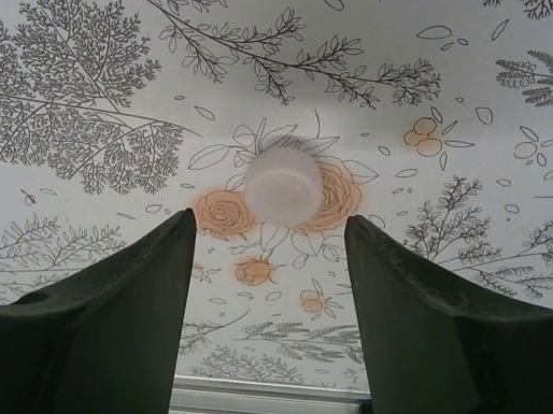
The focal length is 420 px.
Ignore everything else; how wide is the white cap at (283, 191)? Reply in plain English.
To grasp the white cap at (283, 191), the gripper must open about 3.1 cm.

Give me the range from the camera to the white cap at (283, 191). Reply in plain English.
The picture puts the white cap at (283, 191) at a depth of 17.2 cm.

